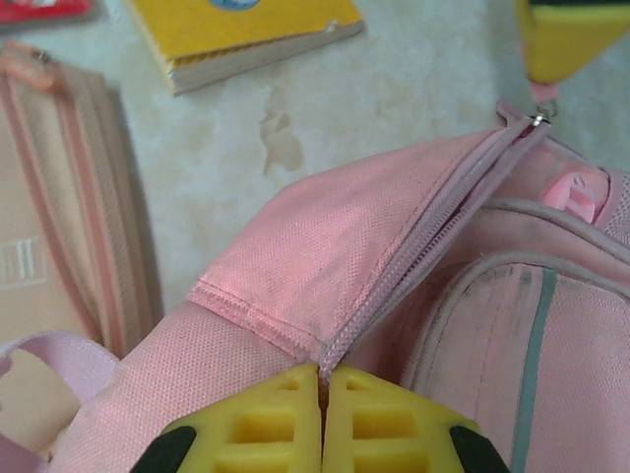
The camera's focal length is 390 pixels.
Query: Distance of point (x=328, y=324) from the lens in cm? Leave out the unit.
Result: 9.7
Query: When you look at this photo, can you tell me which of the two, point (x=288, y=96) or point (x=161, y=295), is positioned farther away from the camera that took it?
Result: point (x=288, y=96)
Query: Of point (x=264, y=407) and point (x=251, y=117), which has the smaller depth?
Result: point (x=264, y=407)
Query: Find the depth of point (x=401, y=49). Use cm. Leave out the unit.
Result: 29.0
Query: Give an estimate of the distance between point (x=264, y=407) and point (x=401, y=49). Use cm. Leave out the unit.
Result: 29.0
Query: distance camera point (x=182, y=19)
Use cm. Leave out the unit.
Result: 22.3
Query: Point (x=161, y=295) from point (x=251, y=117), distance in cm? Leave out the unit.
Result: 12.3
